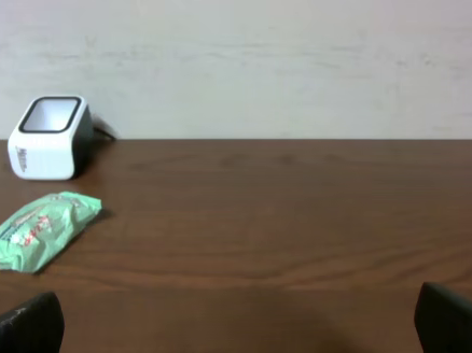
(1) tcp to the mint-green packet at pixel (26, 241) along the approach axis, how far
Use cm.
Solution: about 20.5 cm
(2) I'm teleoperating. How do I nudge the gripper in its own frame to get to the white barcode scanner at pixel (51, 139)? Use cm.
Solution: left 24.0 cm / down 5.6 cm / forward 37.5 cm
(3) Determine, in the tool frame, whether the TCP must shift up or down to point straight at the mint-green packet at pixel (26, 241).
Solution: down
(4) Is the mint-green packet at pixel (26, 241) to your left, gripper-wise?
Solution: yes
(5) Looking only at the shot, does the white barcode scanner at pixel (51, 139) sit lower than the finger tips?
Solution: no
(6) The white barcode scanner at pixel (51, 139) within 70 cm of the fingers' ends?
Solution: yes
